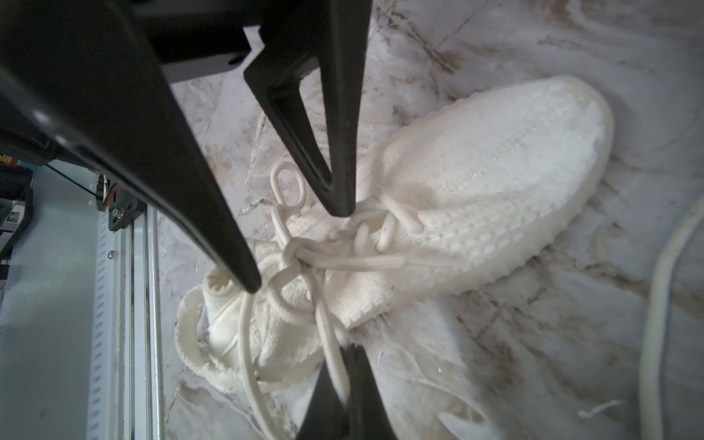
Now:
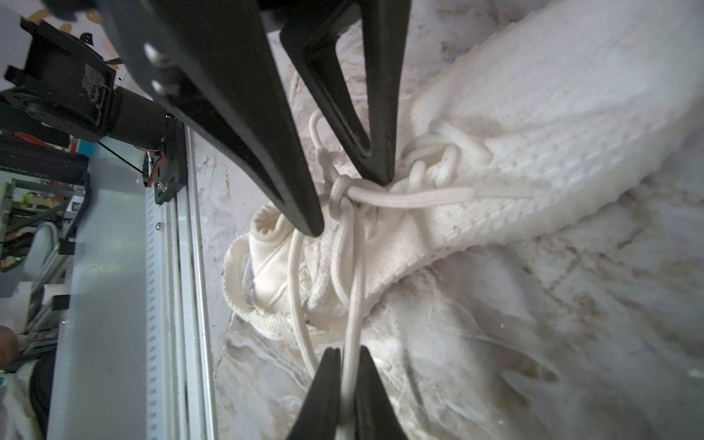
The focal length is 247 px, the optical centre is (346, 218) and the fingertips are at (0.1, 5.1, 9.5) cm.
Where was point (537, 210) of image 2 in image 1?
[462, 273]
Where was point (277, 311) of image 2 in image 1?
[230, 365]
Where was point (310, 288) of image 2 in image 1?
[261, 345]
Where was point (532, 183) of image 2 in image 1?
[455, 254]
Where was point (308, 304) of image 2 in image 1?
[259, 362]
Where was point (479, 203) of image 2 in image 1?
[412, 267]
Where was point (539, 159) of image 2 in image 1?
[459, 233]
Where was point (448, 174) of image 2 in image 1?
[388, 241]
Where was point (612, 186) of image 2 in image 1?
[519, 255]
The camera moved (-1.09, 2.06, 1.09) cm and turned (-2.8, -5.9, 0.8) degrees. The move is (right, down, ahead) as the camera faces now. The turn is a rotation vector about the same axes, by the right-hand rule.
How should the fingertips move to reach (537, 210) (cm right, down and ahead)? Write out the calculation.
Match in image 1: (462, 273)
Lens distortion: small, but non-square pixels can throw off triangulation
Estimated depth ≈ 9.3 cm
Right of the camera = (x - centre x) · depth / focal length = (537 - 346) · 9.3 / 247 = 7.2 cm
Down from the camera = (y - centre y) · depth / focal length = (210 - 218) · 9.3 / 247 = -0.3 cm
From the fingertips = (right, down, depth) - fingertips = (7.2, -0.3, 9.3) - (0.1, 5.1, 9.5) = (7.1, -5.4, -0.2) cm
Between the fingers? no
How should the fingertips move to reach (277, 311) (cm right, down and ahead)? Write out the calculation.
Match in image 1: (230, 365)
Lens distortion: small, but non-square pixels can throw off triangulation
Estimated depth ≈ 11.6 cm
Right of the camera ≈ -3.2 cm
Down from the camera ≈ 4.1 cm
From the fingertips = (right, down, depth) - fingertips = (-3.2, 4.1, 11.6) - (0.1, 5.1, 9.5) = (-3.3, -1.0, 2.1) cm
Between the fingers? no
